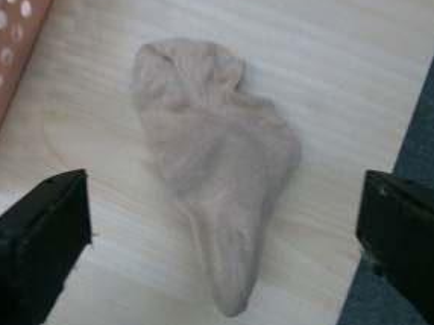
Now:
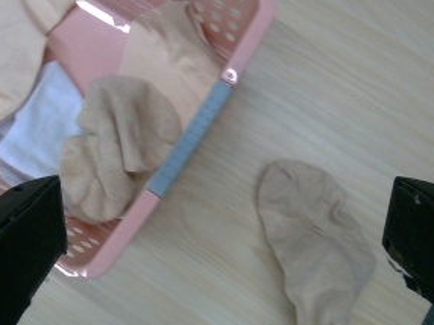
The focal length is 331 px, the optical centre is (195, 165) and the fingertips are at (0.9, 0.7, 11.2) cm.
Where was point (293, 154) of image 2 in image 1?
[176, 32]
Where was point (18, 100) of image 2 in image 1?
out of view
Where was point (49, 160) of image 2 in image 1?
out of view
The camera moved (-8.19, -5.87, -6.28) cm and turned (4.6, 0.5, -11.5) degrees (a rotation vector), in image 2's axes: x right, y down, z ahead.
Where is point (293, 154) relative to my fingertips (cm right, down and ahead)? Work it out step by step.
Match in image 1: (176, 32)
Lens distortion: small
Without the rotation = (176, 32) rotated by (-4.6, -0.5, 11.5) degrees = (197, 60)
Parallax in x = 197 - 293 = -96 px
Pixels from centre = 197 - 195 = 2 px
Depth = (focal length × move right - pixels from centre × move ahead) / parallax = (331 × (-8.19) - 2 × (-6.28)) / (-96) = (-2710.89 - (-12.56)) / (-96) = -2698.33 / (-96) = 28.1 cm
Right of the camera = (x - centre x) × depth / focal length = (293 - 195) × 28.1 / 331 = 8.3 cm
Down from the camera = (y - centre y) × depth / focal length = (154 - 165) × 28.1 / 331 = -0.9 cm
Offset = (right, down, depth) - fingertips = (8.3, -0.9, 28.1) - (0.9, 0.7, 11.2) = (7.4, -1.6, 16.9) cm
Between the fingers? no
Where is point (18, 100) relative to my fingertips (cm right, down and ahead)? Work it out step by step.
Match in image 1: out of view, so can't triangulate
Depth ≈ 25.3 cm
Right of the camera = (x - centre x) × depth / focal length = (18 - 195) × 25.3 / 331 = -13.5 cm
Down from the camera = (y - centre y) × depth / focal length = (100 - 165) × 25.3 / 331 = -5.0 cm
Offset = (right, down, depth) - fingertips = (-13.5, -5.0, 25.3) - (0.9, 0.7, 11.2) = (-14.4, -5.7, 14.1) cm
Between the fingers? no
